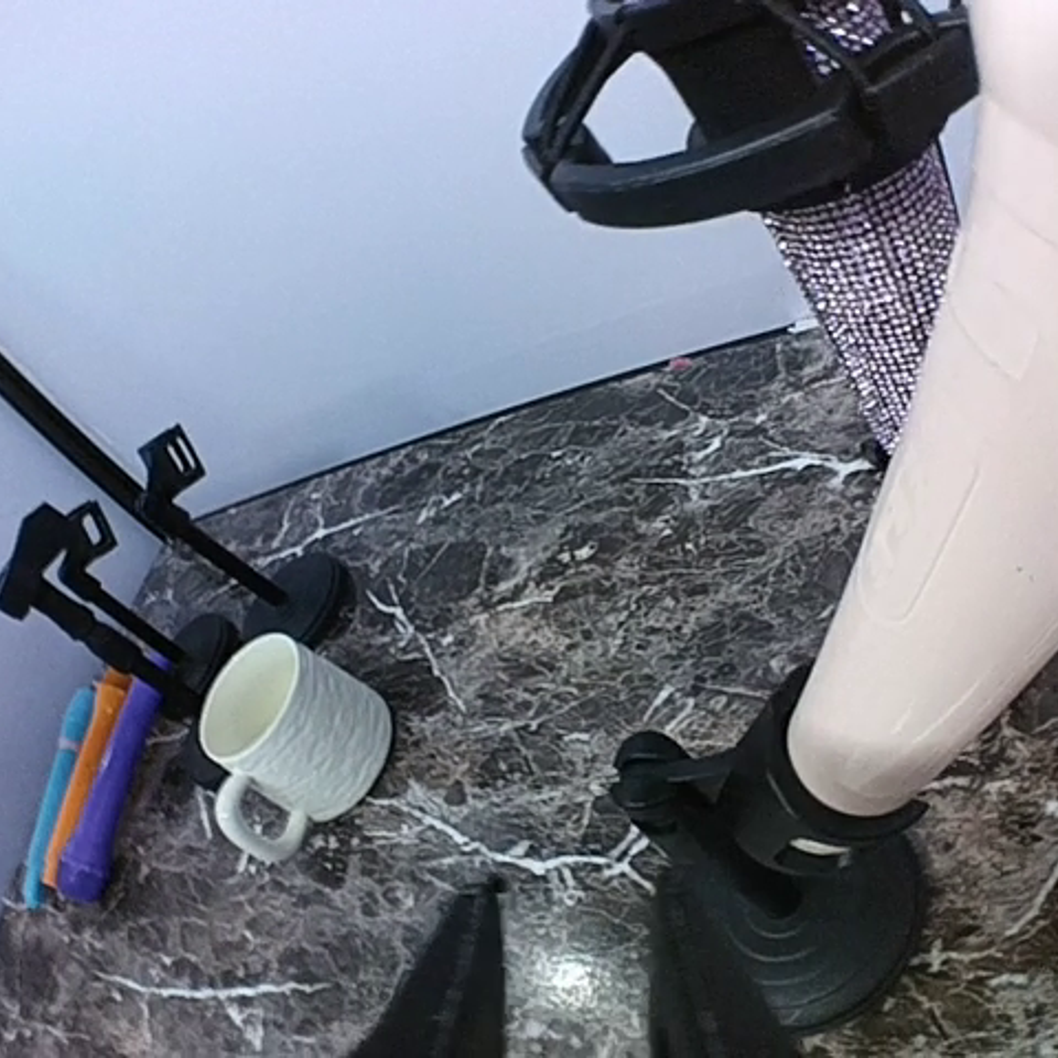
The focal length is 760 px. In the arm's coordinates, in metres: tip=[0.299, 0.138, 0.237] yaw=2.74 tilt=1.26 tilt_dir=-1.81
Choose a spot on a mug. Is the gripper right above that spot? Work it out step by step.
Mug: at (298, 732)
Where the gripper would land: (842, 1030)
Offset right in the image ≈ -0.262 m
Offset up in the image ≈ 0.171 m
Image right, in the arm's axes = (cos(yaw), sin(yaw)) = (cos(2.74), sin(2.74)) = (-0.920, 0.391)
Image up, in the arm's axes = (-sin(yaw), cos(yaw)) = (-0.391, -0.920)
Move = offset right · image right + offset up · image up = -0.262 · (-0.920, 0.391) + 0.171 · (-0.391, -0.920) = (0.174, -0.260) m
New position = tip + move = (0.299, 0.138) + (0.174, -0.260) = (0.473, -0.122) m
Distance to move = √(0.174² + (-0.260)²) = 0.313 m
Lined up (within 0.02 m)? 0.313 ≥ 0.02, so no
